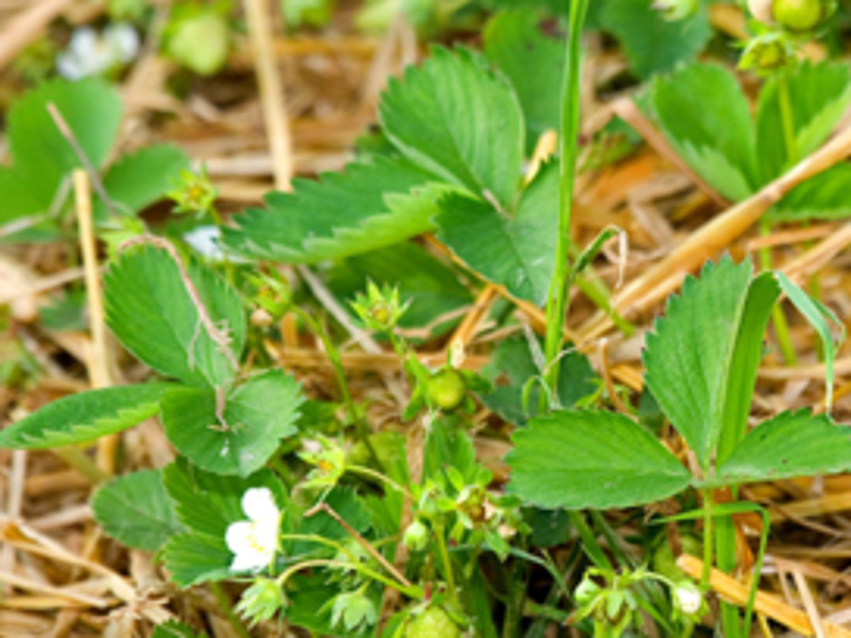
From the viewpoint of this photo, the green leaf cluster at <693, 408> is 55cm away.
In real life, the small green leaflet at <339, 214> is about 6cm long.
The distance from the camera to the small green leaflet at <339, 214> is 60cm.
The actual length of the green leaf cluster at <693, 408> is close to 9cm.
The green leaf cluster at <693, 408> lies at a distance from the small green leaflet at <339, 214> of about 12cm.
